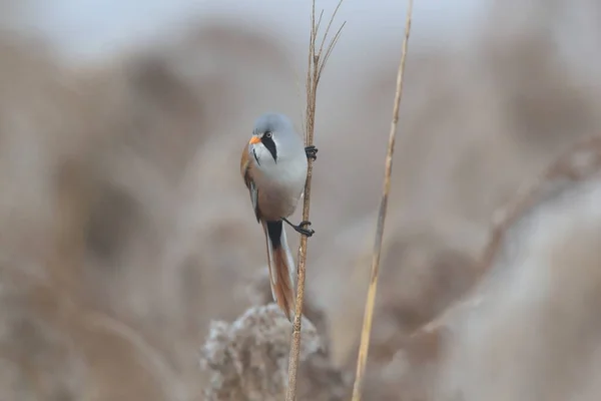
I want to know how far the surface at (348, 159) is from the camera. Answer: 34.2 inches from the camera.
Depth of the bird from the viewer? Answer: The bird sits about 25.0 inches away.
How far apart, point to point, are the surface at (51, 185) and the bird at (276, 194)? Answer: Just about 13.1 inches.
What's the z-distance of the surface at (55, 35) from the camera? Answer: 34.5 inches from the camera.
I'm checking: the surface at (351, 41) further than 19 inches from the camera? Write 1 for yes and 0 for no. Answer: 1
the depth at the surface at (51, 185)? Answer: Approximately 34.4 inches.
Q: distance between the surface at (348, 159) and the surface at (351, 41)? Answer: ~4.5 inches
